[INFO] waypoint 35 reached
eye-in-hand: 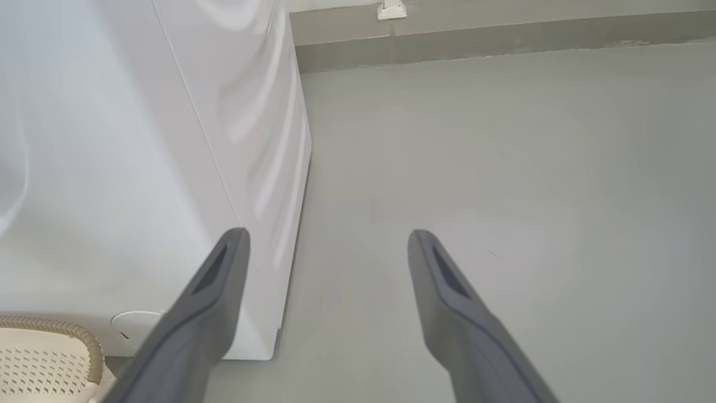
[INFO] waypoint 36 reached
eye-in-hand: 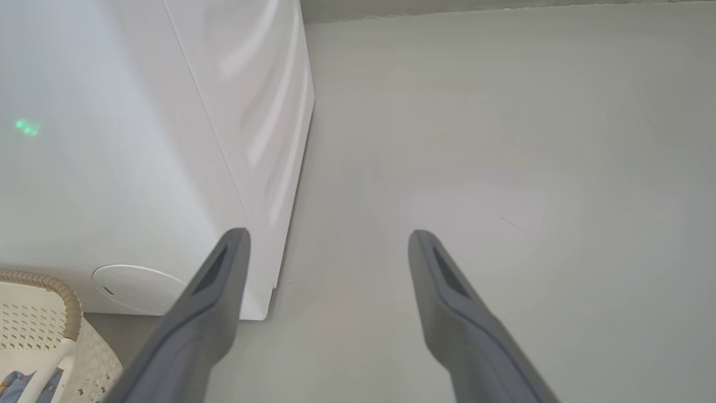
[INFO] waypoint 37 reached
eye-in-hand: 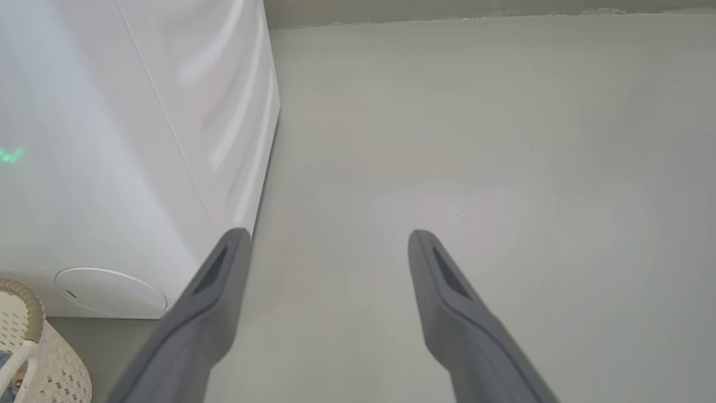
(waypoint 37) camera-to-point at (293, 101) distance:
0.78 m
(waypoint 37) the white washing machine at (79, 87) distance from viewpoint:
0.22 m
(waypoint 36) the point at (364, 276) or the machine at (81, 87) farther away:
the point at (364, 276)
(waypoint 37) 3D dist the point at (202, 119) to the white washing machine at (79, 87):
0.15 m
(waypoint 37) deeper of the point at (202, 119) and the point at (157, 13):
the point at (202, 119)
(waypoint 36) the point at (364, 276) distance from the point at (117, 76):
0.35 m
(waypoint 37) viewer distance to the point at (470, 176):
0.62 m
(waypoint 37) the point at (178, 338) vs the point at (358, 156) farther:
the point at (358, 156)
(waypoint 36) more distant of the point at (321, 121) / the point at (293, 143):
the point at (321, 121)
